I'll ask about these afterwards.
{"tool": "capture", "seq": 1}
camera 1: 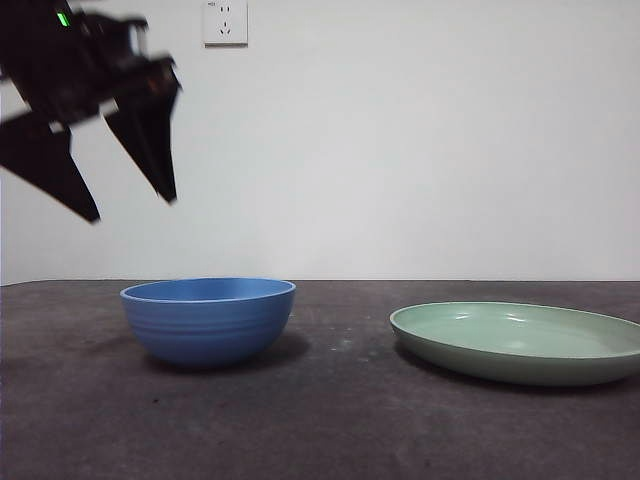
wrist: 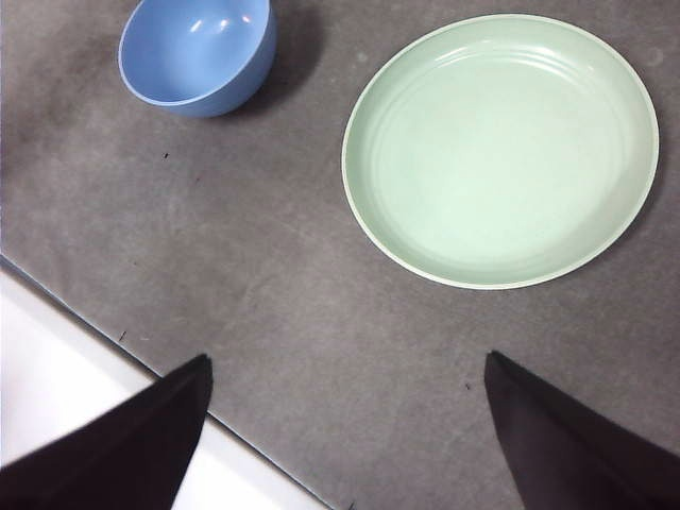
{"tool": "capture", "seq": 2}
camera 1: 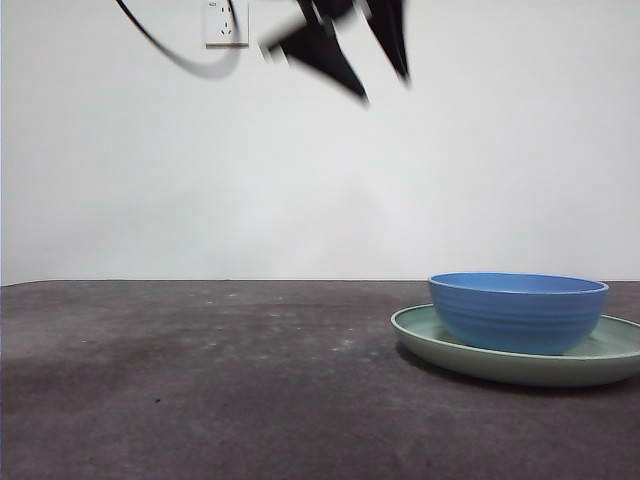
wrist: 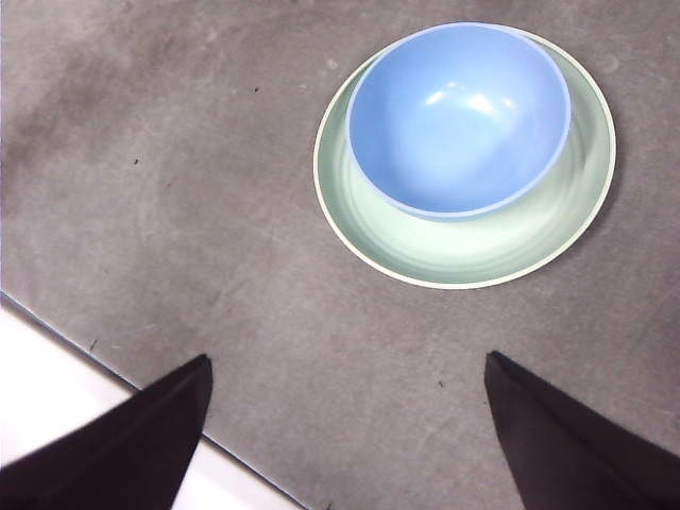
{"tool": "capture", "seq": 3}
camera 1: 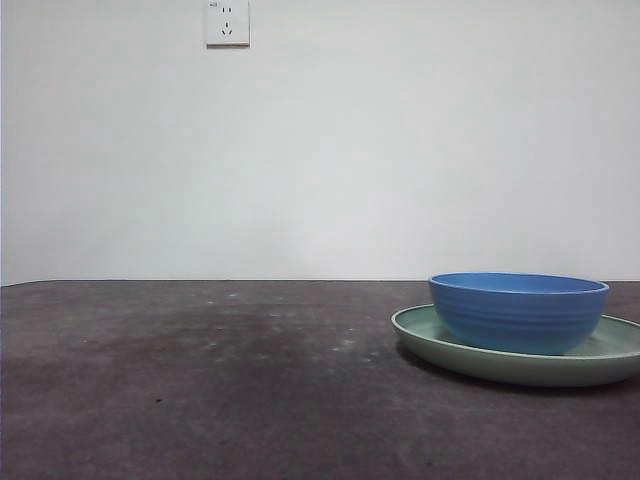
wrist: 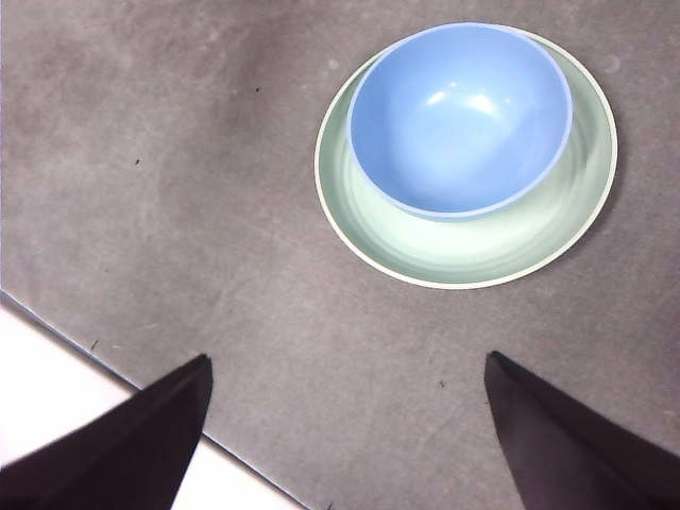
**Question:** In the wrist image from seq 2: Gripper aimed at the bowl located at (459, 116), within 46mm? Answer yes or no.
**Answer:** No.

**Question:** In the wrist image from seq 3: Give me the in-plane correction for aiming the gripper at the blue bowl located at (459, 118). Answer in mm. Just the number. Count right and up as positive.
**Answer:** [+84, +36]

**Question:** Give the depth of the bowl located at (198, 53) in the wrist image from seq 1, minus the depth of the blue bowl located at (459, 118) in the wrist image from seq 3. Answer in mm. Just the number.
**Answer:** 72

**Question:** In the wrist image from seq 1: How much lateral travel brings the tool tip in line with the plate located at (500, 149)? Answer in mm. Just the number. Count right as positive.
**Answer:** +107

